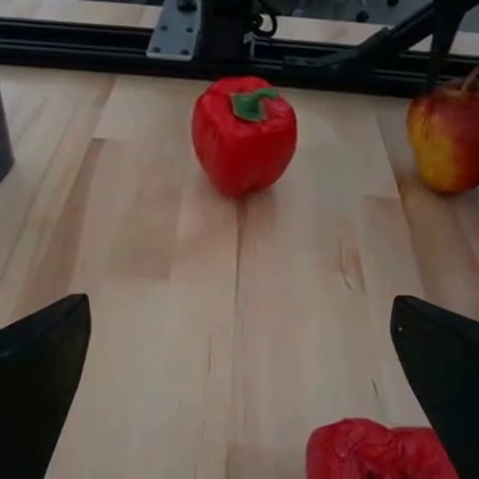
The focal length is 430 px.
If the red bell pepper at (242, 121) were moved slightly leftward in the frame, would it get farther from the apple in the image? yes
If someone meant to list the red bell pepper at (242, 121) and the apple from left to right but mistakenly went right to left, which would they name first, the red bell pepper at (242, 121) or the apple? the apple
